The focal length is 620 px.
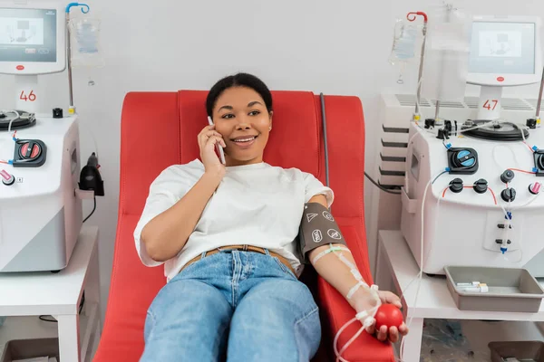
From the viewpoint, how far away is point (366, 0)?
2.27 metres

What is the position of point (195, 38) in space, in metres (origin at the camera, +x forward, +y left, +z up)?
(2.28, 0.28, 0.53)

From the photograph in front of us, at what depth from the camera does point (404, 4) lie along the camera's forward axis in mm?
2270

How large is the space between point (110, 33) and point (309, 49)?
73 cm

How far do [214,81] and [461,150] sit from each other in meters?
0.99

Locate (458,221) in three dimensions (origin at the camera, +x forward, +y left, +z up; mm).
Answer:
(1758, -530, -115)

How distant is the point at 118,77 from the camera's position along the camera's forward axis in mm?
2295

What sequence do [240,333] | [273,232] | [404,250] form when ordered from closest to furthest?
1. [240,333]
2. [273,232]
3. [404,250]

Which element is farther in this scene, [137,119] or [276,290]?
[137,119]

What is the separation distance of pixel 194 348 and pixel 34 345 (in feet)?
3.31

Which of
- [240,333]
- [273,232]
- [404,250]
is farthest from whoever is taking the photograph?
[404,250]

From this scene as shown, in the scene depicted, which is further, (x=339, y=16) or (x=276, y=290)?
(x=339, y=16)

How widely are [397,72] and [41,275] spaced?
56.6 inches

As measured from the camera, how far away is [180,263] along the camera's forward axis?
5.42 feet

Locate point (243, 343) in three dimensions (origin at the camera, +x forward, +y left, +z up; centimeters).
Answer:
(132, 6, -35)

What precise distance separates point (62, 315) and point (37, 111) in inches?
27.9

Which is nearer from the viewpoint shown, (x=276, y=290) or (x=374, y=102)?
(x=276, y=290)

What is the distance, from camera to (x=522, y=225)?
1757 mm

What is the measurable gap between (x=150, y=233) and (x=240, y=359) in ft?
1.46

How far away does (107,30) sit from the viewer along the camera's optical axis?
88.3 inches

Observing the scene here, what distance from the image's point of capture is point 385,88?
7.72ft

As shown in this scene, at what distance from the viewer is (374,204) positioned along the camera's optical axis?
8.03 feet

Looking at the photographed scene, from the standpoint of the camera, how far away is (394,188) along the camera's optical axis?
2.30 meters
